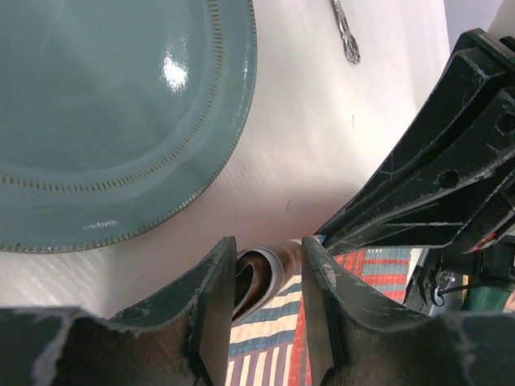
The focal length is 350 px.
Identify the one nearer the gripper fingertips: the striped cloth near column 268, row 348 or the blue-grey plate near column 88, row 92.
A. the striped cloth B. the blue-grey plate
B
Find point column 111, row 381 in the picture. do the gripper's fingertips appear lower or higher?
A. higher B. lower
A
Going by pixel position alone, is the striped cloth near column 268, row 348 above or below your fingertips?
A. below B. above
A
